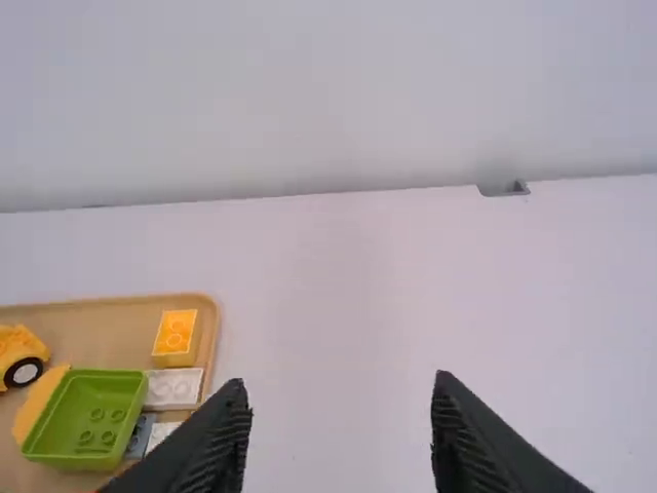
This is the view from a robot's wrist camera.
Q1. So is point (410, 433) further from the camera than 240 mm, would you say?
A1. yes

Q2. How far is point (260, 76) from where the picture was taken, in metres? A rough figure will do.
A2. 0.47 m.

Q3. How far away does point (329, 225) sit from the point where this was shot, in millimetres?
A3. It's roughly 501 mm from the lens.

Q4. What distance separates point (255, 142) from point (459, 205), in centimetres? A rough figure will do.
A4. roughly 28 cm

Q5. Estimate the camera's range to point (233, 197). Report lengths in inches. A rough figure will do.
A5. About 23 in.

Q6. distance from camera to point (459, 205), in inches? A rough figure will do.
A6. Depth: 21 in.

